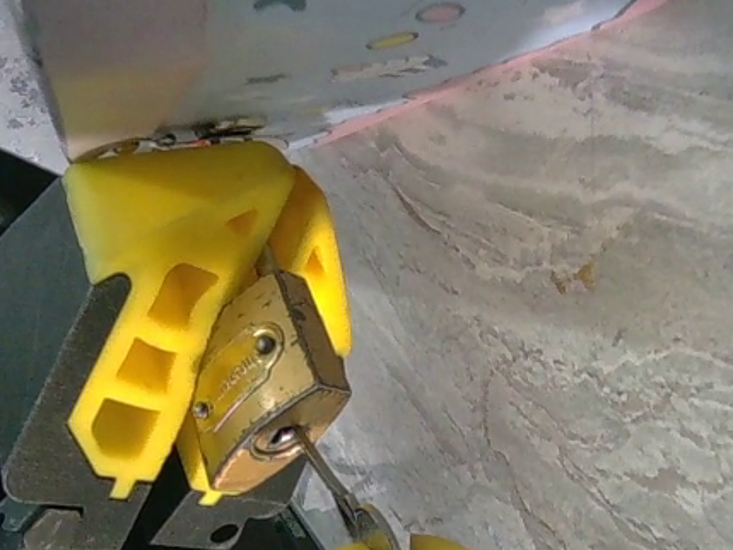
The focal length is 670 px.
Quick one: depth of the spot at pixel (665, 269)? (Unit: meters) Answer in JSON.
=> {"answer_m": 0.09}
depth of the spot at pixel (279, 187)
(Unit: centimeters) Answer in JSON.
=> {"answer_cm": 12}
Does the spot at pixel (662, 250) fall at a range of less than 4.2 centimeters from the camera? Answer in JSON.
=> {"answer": false}
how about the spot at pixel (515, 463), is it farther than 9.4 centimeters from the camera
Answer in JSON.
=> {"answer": true}
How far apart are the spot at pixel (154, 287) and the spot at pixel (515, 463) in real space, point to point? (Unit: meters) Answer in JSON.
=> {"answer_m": 0.09}
